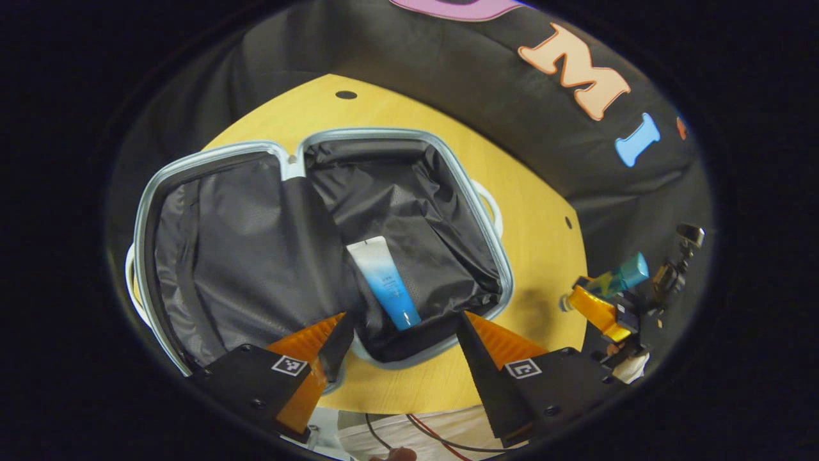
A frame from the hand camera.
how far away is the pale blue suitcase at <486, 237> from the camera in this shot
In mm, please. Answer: About 282 millimeters.
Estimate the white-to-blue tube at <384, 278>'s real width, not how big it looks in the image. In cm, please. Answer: 3.8 centimeters or so.
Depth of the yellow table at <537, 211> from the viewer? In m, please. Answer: The yellow table at <537, 211> sits about 0.521 meters away.
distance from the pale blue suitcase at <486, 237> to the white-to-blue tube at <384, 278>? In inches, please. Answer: roughly 6.3 inches
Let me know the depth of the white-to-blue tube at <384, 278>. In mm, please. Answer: 232 millimeters.
